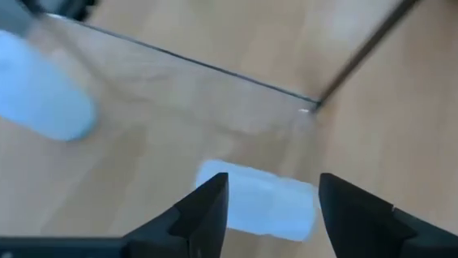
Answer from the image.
**fingertips to the white bottle at [36, 97], forward component along the approach axis only? No need to be exact.**
22 millimeters

**Looking at the image, is the white bottle at [36, 97] situated on the gripper's left or right?**
left

**Up or down, going by the wrist camera, to point the end effector at the white bottle at [36, 97]?**
up

